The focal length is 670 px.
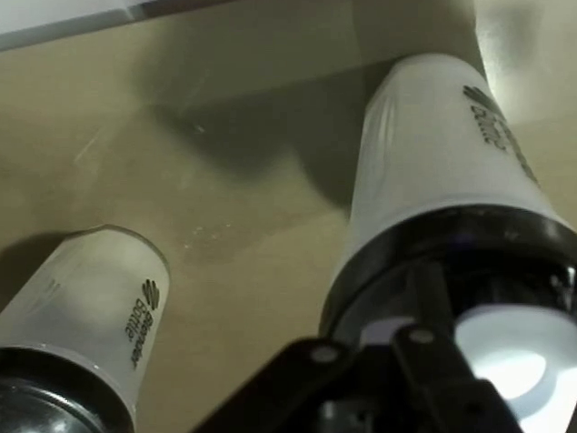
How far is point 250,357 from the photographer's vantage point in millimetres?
486

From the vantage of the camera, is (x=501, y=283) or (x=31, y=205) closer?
(x=501, y=283)

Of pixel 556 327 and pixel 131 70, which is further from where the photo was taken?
pixel 131 70

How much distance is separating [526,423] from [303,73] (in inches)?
10.24

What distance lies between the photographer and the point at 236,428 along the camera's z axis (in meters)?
0.101

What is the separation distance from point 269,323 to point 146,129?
0.509ft

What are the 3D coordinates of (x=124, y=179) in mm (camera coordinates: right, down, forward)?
(-97, -22, 422)

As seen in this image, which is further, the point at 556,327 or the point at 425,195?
the point at 425,195

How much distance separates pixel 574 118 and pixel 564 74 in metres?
0.028

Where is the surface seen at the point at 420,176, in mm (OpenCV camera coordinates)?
(41, -13, 206)

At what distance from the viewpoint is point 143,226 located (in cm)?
43.7

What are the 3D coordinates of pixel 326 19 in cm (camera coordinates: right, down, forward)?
(2.1, -10.4, 35.7)

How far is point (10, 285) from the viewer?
1.553ft

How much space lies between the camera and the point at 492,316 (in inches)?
5.76

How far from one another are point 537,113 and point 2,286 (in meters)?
0.361

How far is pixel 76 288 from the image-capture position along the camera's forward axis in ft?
1.246

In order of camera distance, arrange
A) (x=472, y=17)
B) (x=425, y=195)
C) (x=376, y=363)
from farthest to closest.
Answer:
(x=472, y=17) > (x=425, y=195) > (x=376, y=363)

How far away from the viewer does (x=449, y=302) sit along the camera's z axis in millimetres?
154

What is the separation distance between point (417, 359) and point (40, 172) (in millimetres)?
355

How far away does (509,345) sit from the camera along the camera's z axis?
0.147 m

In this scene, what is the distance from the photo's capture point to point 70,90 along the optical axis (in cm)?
39.6

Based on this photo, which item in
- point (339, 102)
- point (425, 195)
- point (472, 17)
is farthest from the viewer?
point (339, 102)

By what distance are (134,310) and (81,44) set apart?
0.147 meters
